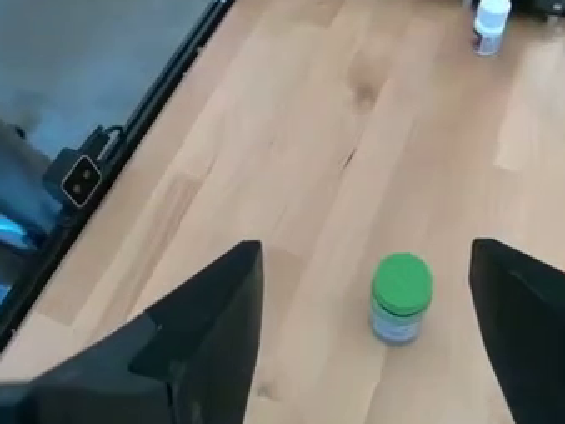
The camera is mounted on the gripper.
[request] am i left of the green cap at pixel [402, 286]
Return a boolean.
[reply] true
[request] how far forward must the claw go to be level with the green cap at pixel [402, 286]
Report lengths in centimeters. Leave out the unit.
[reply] 26
